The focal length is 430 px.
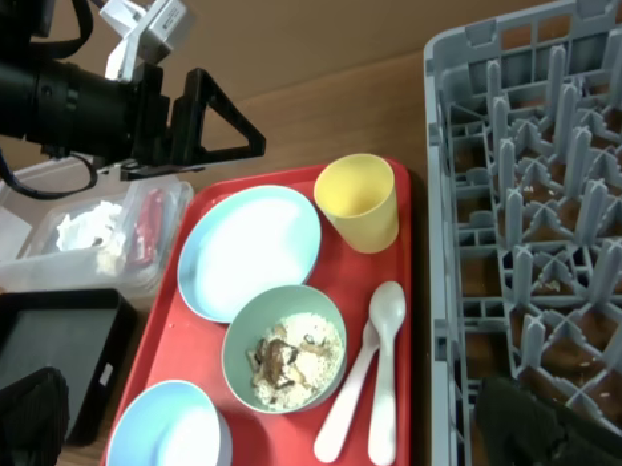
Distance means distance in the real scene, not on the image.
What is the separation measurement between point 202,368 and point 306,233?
7.41 inches

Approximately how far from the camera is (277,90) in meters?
0.700

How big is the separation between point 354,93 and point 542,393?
446 mm

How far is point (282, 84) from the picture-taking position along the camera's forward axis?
694mm

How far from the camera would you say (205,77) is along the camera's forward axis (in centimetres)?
27.8

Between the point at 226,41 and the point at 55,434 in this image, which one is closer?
the point at 55,434

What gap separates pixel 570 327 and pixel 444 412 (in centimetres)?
14.5

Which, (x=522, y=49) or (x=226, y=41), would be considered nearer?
(x=522, y=49)

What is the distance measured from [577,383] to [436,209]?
16.3cm

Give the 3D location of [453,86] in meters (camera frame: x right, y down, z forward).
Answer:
(0.161, -0.166, 0.505)

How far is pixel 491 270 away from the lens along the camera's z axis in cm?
40.9

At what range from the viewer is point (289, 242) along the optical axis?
1.656 feet

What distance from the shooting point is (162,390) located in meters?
0.405

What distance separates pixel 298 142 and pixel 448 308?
36.7cm

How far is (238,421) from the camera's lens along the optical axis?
406 millimetres

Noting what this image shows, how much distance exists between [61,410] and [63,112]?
0.756 ft

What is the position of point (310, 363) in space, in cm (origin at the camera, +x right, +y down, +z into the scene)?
(-0.1, 12.0, 39.8)

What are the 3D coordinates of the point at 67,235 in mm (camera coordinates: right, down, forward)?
(-366, 4, 614)

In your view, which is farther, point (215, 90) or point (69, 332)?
point (69, 332)

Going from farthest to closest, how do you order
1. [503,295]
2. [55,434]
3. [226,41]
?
[226,41]
[503,295]
[55,434]

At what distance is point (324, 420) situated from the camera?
38.1cm

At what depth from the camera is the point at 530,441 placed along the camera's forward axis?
8.0cm

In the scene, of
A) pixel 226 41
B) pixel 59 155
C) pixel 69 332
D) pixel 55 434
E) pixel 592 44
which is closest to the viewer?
pixel 55 434
